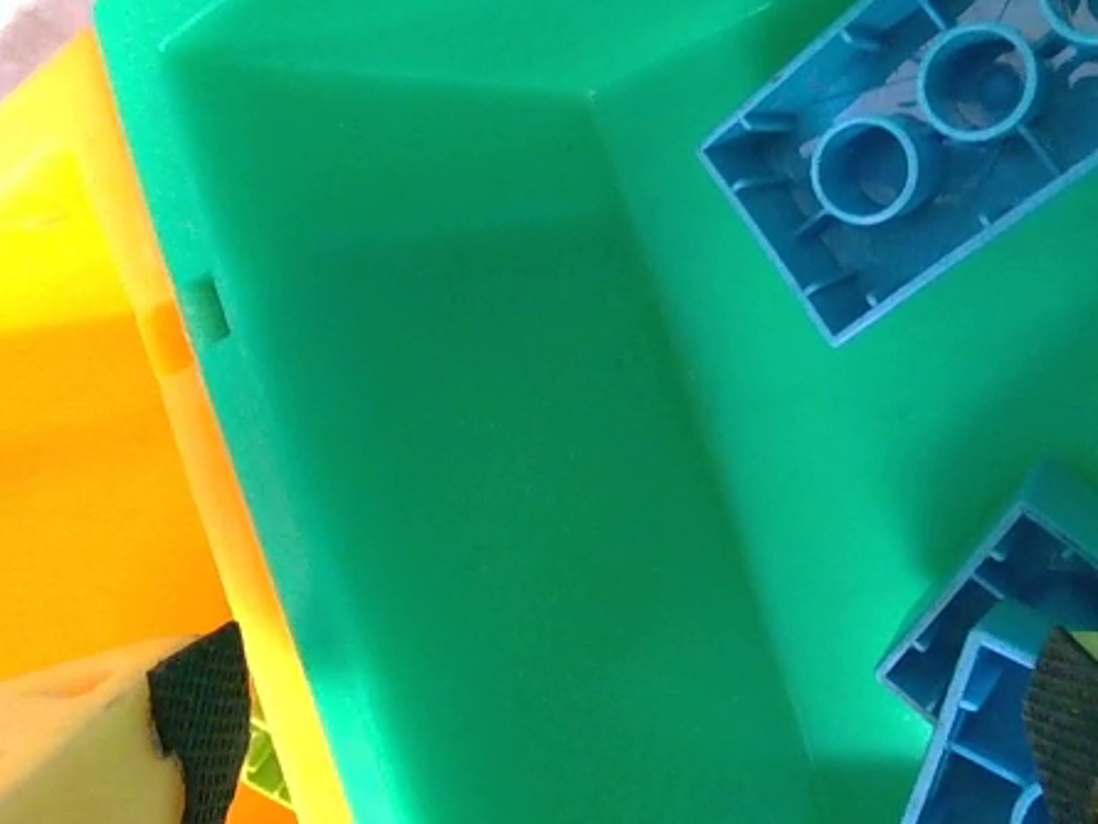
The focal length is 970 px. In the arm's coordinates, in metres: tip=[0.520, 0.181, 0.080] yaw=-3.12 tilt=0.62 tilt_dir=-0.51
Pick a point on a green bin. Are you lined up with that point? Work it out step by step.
Green bin: at (605, 534)
Going straight down, the gripper lands at: (857, 492)
Offset right in the picture ≈ -0.026 m
Offset up in the picture ≈ -0.002 m
Picture right, in the arm's axes = (cos(yaw), sin(yaw)) = (cos(-3.12), sin(-3.12)) = (-1.000, -0.022)
Picture up, in the arm's axes = (-sin(yaw), cos(yaw)) = (0.022, -1.000)
Move = offset right · picture right + offset up · picture up = -0.026 · (-1.000, -0.022) + (-0.002) · (0.022, -1.000) = (0.026, 0.003) m
New position = tip + move = (0.520, 0.181) + (0.026, 0.003) = (0.546, 0.184) m
Distance to move = √(0.026² + 0.003²) = 0.026 m
Lined up (within 0.02 m)? 0.026 ≥ 0.02, so no
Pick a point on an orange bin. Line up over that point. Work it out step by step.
Orange bin: at (45, 509)
Going straight down, the gripper lands at: (857, 492)
Offset right in the picture ≈ -0.153 m
Offset up in the picture ≈ -0.019 m
Picture right, in the arm's axes = (cos(yaw), sin(yaw)) = (cos(-3.12), sin(-3.12)) = (-1.000, -0.022)
Picture up, in the arm's axes = (-sin(yaw), cos(yaw)) = (0.022, -1.000)
Move = offset right · picture right + offset up · picture up = -0.153 · (-1.000, -0.022) + (-0.019) · (0.022, -1.000) = (0.153, 0.022) m
New position = tip + move = (0.520, 0.181) + (0.153, 0.022) = (0.673, 0.203) m
Distance to move = √(0.153² + 0.022²) = 0.155 m
Lined up to begin with (within 0.02 m)? 0.155 ≥ 0.02, so no
